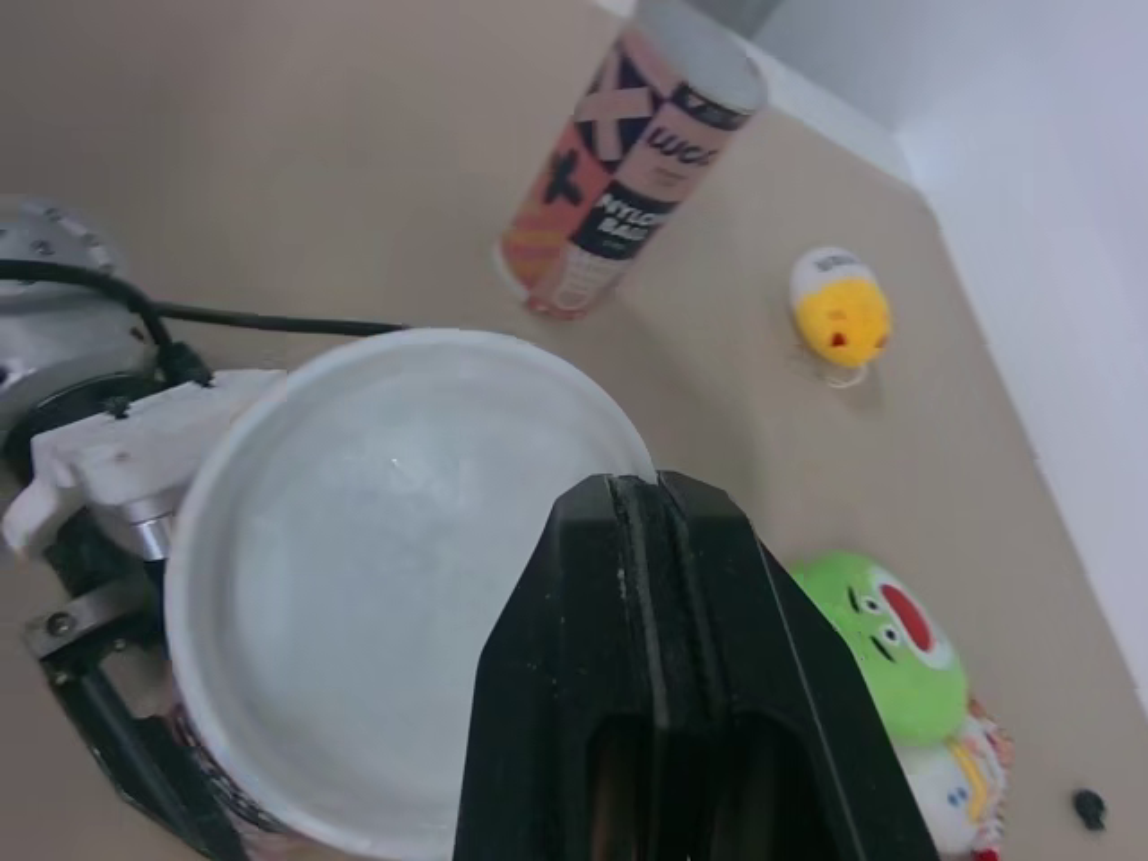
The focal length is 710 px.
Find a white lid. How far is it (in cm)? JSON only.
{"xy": [361, 524], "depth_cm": 10.5}
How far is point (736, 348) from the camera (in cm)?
46.1
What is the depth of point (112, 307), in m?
0.22
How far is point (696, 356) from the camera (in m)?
0.44
